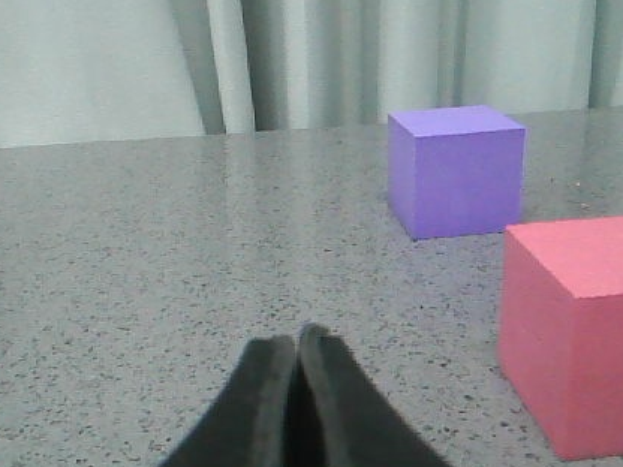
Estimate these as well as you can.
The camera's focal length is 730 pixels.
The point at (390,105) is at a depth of 67 centimetres.
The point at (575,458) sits 24 centimetres from the camera.
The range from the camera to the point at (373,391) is 10 centimetres.
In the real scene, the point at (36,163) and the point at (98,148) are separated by 5 centimetres, point to point.
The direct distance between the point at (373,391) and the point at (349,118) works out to 60 centimetres.
